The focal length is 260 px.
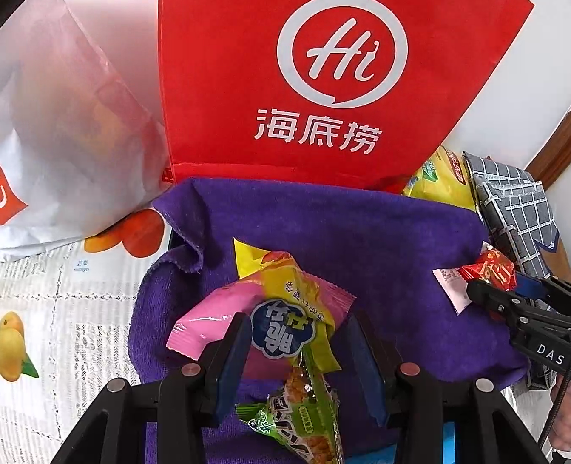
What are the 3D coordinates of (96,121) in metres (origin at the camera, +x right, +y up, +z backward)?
(-0.130, 0.078, -0.133)

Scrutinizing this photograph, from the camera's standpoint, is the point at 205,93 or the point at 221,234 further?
the point at 221,234

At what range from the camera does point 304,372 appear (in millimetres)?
107

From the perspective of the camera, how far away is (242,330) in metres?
0.097

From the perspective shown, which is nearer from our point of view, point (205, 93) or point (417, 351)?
point (205, 93)

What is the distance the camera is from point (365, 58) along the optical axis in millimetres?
133

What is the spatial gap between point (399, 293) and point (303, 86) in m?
0.187

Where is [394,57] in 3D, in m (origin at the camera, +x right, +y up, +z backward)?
(0.067, 0.115, -0.130)

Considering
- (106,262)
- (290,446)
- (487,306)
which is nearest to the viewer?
(290,446)

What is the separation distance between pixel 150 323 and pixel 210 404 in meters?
0.087

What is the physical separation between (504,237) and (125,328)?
0.395 metres

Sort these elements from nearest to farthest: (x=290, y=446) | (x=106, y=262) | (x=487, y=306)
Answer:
(x=290, y=446) < (x=487, y=306) < (x=106, y=262)

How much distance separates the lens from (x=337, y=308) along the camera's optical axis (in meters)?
0.170

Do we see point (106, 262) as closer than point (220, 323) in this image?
No

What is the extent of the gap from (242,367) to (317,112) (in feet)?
0.529

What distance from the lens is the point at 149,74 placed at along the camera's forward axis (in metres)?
0.209

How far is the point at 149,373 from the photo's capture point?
0.379 feet

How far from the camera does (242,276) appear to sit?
155 mm

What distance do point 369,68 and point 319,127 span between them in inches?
2.28

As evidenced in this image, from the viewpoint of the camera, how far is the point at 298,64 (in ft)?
0.450

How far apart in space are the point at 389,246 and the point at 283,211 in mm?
109

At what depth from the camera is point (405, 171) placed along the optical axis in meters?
0.219

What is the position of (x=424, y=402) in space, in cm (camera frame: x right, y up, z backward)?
(3.7, -4.5, -5.1)
